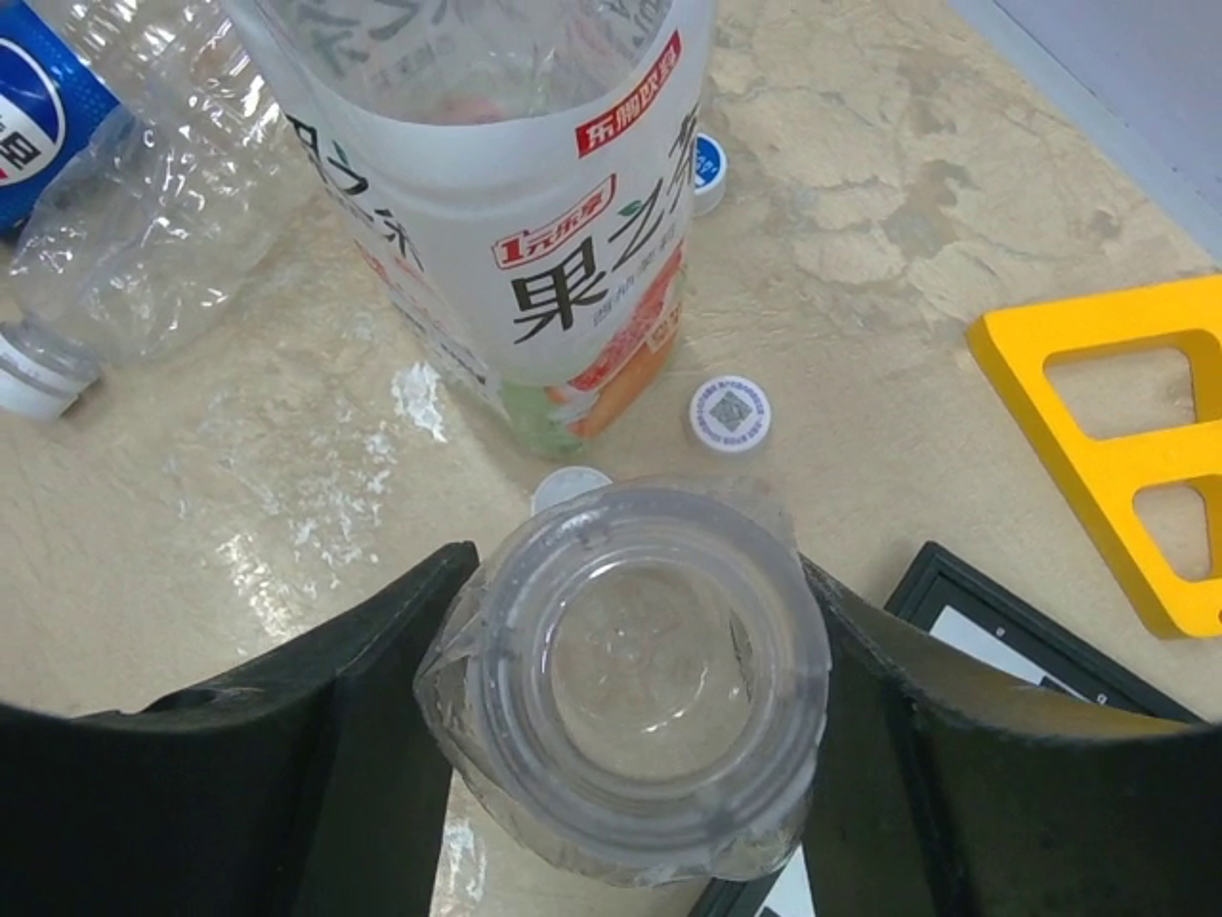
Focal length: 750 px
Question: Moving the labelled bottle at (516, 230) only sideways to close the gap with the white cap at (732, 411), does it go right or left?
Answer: right

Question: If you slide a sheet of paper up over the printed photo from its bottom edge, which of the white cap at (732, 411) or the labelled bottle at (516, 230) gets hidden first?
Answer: the white cap

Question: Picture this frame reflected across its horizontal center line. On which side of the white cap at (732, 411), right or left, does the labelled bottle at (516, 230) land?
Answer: left

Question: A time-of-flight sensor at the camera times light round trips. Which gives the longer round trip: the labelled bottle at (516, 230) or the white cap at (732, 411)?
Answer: the white cap

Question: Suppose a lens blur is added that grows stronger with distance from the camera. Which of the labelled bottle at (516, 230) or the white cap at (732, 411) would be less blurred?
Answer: the labelled bottle

